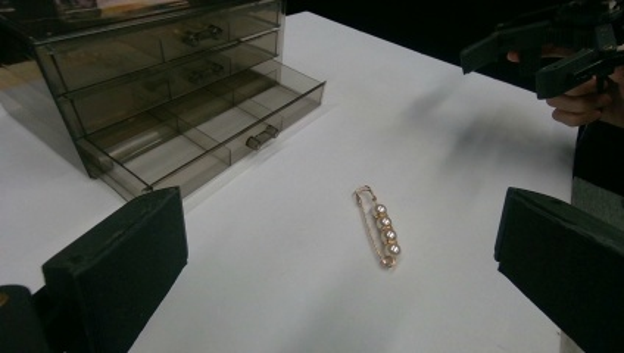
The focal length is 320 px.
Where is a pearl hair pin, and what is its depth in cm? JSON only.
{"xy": [389, 243], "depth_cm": 23.1}
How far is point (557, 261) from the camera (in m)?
0.065
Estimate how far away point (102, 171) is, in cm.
23.5
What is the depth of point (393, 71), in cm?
47.4
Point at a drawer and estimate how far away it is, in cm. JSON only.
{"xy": [172, 146], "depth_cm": 28.4}
